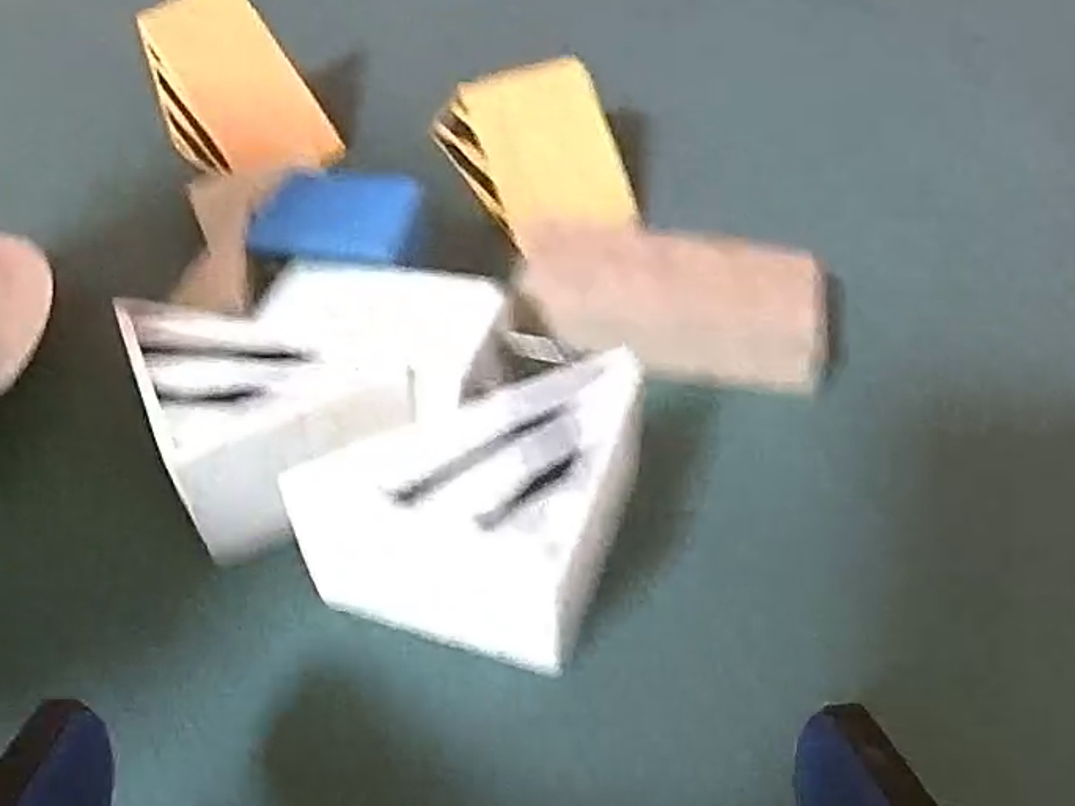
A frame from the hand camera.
**Question:** Would it be false to say the wooden block near (722, 311) is to the left of the blue block near (354, 219) from the camera's view?
A: yes
B: no
**Answer:** A

**Question:** Should a gripper that must stay clear of the blue block near (354, 219) avoid moving right from the wooden block near (722, 311), as seen by the camera?
A: yes
B: no
**Answer:** B

